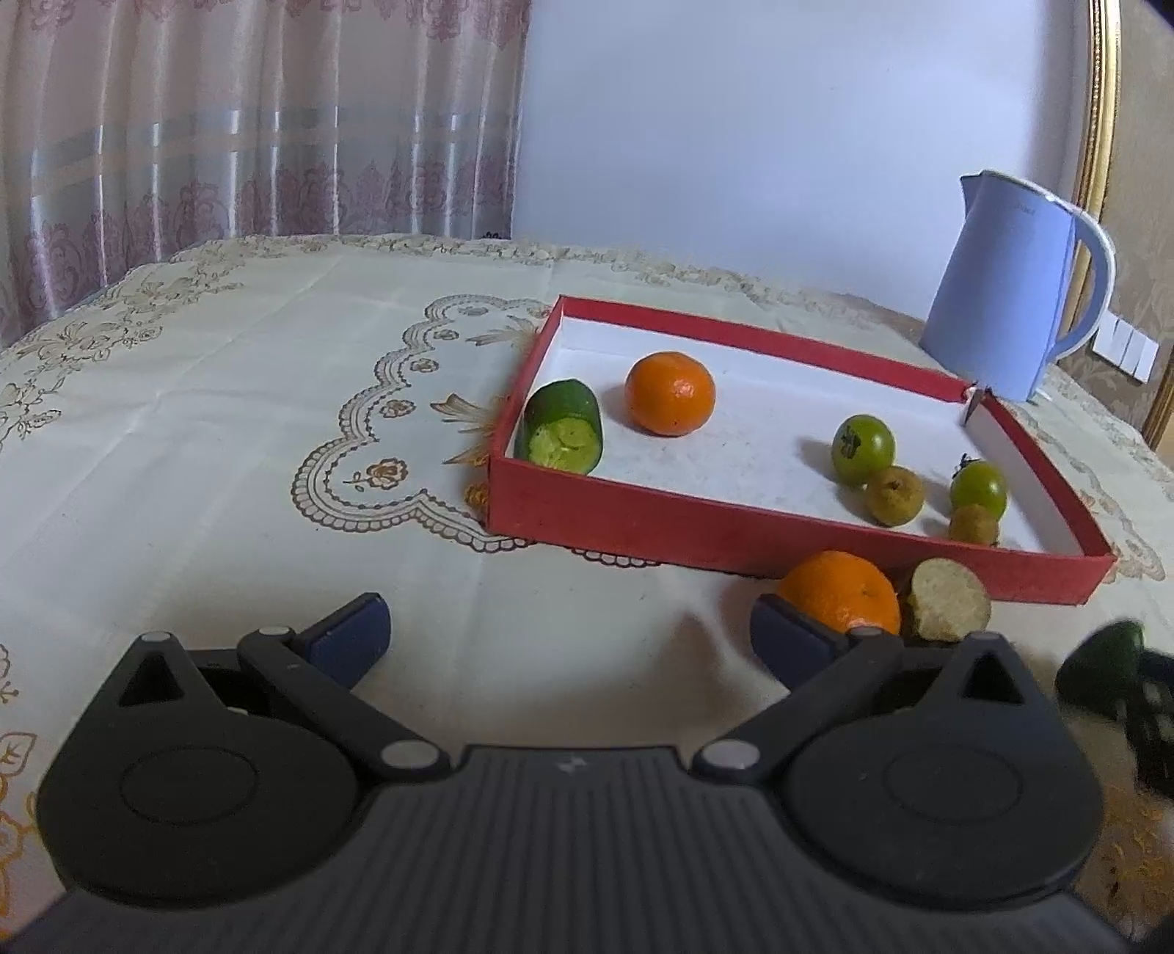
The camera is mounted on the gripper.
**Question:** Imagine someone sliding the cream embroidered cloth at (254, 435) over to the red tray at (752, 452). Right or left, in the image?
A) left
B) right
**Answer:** B)

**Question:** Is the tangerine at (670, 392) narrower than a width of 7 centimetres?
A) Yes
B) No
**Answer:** A)

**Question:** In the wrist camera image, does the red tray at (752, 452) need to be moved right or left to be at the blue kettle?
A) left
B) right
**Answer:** B)

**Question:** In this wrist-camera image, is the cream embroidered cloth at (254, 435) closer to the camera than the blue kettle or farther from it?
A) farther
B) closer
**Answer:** B)

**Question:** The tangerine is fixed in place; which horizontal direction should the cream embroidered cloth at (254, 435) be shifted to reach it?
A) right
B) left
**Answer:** A)

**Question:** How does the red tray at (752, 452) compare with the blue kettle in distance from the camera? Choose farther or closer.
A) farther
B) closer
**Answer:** B)

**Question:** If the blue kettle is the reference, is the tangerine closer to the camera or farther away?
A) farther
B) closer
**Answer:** B)

